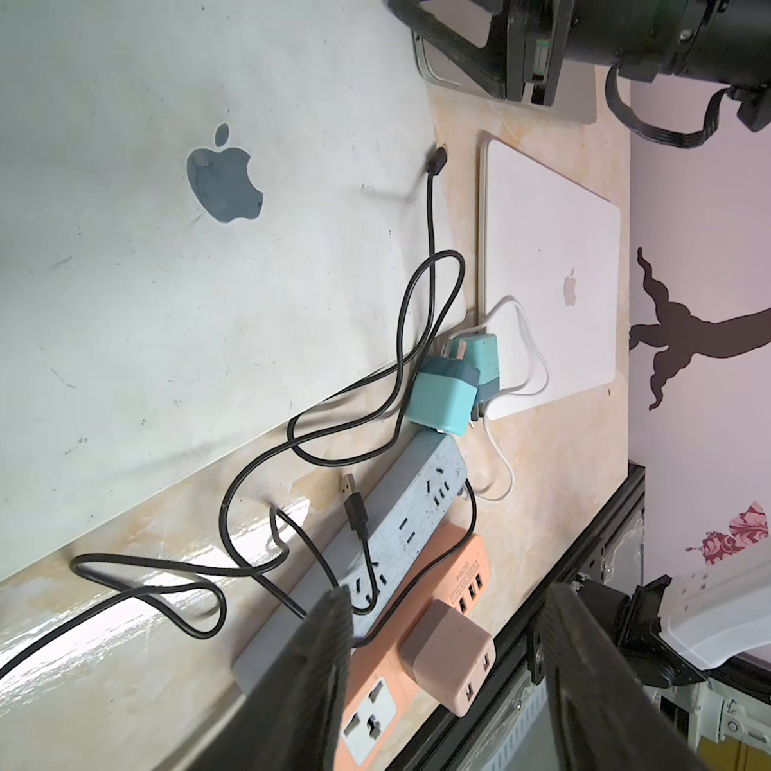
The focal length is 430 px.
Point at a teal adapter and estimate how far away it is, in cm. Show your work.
Position in the image: (448, 378)
Edge pixels: (434, 428), (455, 358)
Size in the image = √((455 − 434)² + (428 − 358)²) = 73 px
True size ≈ 4.6 cm
Depth = focal length × true size ÷ size in the image = 430 × 4.6 ÷ 73 = 27.1 cm
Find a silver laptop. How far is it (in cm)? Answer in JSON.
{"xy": [550, 229], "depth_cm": 42.2}
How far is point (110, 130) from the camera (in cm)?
15.4
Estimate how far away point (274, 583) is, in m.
0.23
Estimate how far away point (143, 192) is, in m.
0.16
